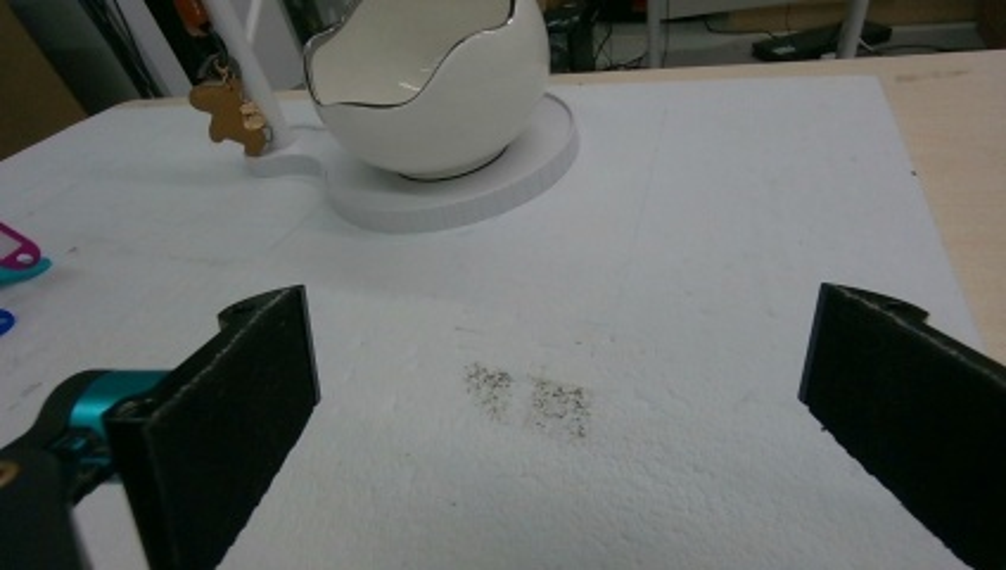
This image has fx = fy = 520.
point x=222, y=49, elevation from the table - 0.087 m.
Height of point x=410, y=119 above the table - 0.063 m.
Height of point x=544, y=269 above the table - 0.000 m.
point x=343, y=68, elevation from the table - 0.071 m.
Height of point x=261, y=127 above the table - 0.034 m.
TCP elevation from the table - 0.075 m.
